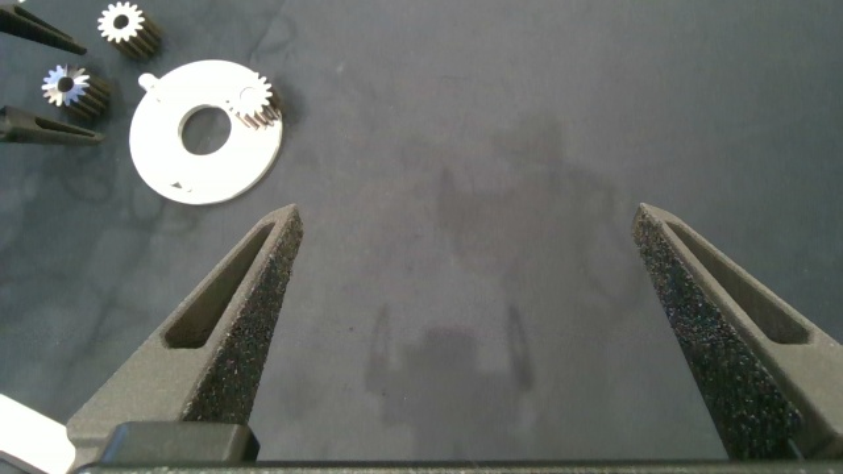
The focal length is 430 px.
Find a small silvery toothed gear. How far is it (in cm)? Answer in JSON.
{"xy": [77, 91], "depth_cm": 38.3}
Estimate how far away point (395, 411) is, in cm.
34.2
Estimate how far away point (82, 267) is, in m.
0.38
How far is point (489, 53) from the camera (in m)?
0.40
